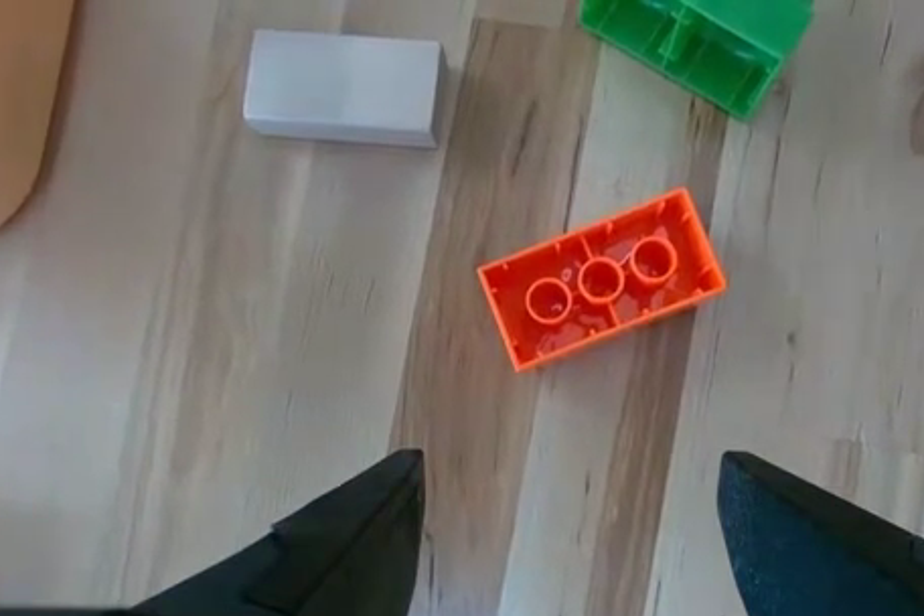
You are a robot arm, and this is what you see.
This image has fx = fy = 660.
- Fingertips to the bright green block at (683, 41), what's the distance?
A. 0.15 meters
B. 0.10 meters
- A
- Distance from the end of the fingers to the white block at (341, 88), please.
A. 0.16 meters
B. 0.11 meters
C. 0.05 meters
D. 0.07 meters
- A
- From this vantage point, how far off is the red-orange block at (629, 270)?
A. 0.10 meters
B. 0.19 meters
C. 0.35 meters
- B
- How far apart sideways are the gripper tips and the red-orange block at (629, 270), and in what direction? Use m. No need to be exact.
- 0.02 meters to the right.
